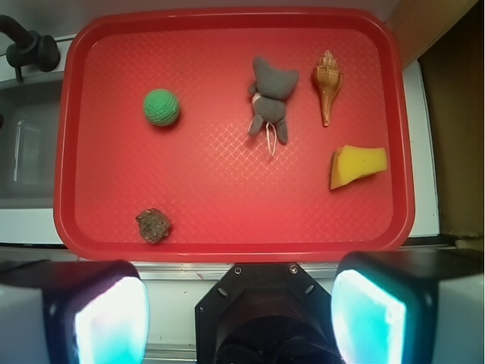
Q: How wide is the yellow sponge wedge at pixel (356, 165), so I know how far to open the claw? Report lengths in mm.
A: Probably around 39 mm.
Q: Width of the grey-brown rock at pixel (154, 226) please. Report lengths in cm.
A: Best guess: 3.6 cm.
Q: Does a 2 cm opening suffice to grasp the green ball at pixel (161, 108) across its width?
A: no
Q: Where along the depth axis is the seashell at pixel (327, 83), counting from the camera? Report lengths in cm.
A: 29.2 cm or so.
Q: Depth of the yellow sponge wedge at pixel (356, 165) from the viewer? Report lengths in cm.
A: Depth: 28.1 cm.
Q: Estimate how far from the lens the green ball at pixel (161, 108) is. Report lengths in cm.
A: Estimated at 28.5 cm.
